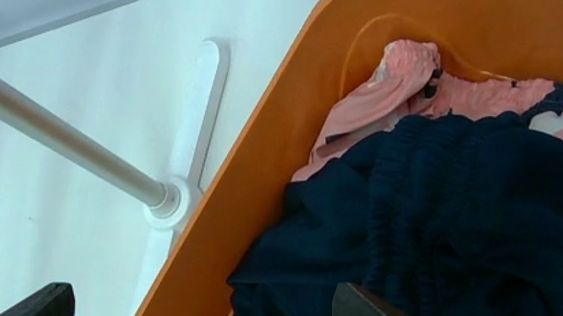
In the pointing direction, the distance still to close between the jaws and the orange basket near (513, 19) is 235mm.
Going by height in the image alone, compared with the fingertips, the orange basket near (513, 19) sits higher.
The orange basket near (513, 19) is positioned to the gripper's right.
